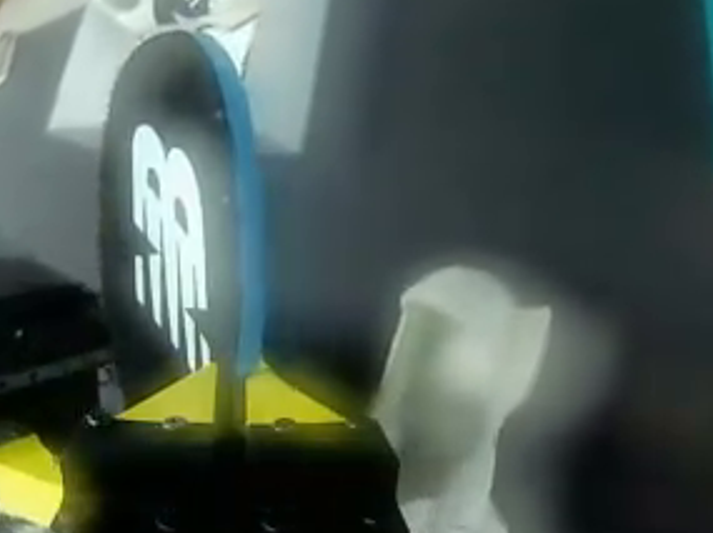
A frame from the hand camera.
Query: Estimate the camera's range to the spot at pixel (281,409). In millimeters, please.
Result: About 103 millimeters.
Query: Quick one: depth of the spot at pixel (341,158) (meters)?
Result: About 0.48 meters.
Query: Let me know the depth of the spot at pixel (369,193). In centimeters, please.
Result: About 46 centimeters.
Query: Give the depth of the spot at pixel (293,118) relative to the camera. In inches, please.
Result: About 19 inches.
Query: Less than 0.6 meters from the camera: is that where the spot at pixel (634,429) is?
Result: Yes.
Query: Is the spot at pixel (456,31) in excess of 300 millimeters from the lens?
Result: Yes.
